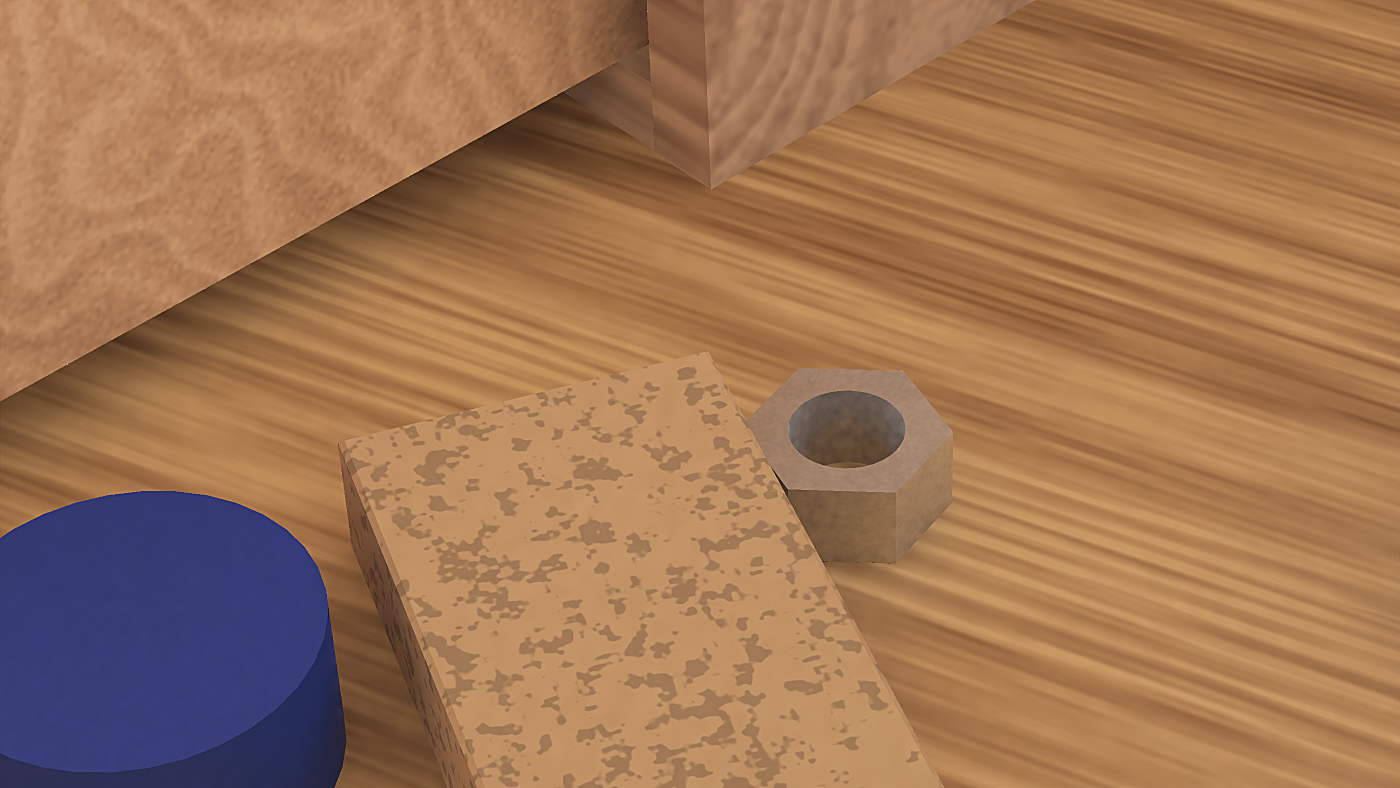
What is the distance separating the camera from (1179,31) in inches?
23.16

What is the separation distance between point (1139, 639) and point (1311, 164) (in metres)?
0.111

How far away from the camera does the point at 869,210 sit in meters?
0.555

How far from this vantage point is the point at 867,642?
48.3cm

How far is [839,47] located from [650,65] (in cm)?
3.1

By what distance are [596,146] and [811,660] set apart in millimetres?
143

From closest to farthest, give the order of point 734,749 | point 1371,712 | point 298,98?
point 734,749 < point 1371,712 < point 298,98

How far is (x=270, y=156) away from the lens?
1.708 feet

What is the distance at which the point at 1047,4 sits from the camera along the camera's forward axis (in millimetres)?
595

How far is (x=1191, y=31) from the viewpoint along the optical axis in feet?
1.930

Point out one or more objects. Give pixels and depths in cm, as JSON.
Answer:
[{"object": "nut", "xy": [868, 435], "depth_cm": 50.6}]

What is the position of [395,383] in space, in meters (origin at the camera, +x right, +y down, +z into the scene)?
(-0.045, -0.002, 0.527)

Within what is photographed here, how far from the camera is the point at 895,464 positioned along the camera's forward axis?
489 millimetres

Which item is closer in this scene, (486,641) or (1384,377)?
(486,641)

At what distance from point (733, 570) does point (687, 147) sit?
11.4 centimetres

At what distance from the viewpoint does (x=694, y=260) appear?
1.793 ft

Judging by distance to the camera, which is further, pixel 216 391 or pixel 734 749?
pixel 216 391

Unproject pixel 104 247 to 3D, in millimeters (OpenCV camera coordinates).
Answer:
(-85, -21, 506)
